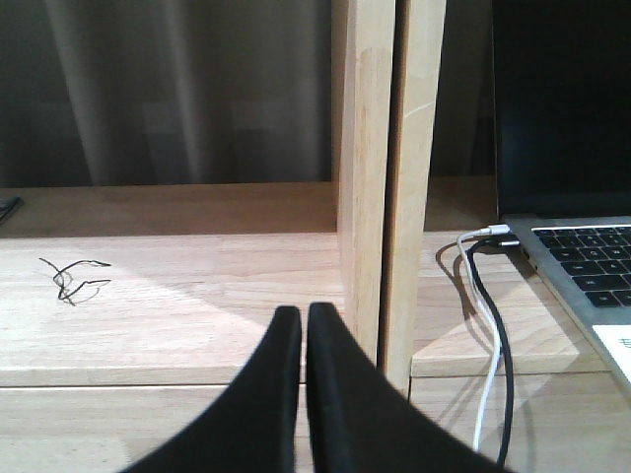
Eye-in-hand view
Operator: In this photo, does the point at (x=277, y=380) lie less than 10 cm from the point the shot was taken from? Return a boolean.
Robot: True
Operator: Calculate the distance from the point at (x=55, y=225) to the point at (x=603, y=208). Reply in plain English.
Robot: About 55.6 cm.
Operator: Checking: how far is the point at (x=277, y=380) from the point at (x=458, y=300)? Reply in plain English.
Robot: approx 33.0 cm
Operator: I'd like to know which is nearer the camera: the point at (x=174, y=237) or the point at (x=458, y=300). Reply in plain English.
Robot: Closer: the point at (x=458, y=300)
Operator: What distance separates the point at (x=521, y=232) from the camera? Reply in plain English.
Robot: Approximately 45.3 cm.
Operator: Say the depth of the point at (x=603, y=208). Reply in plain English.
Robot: About 48.4 cm from the camera.
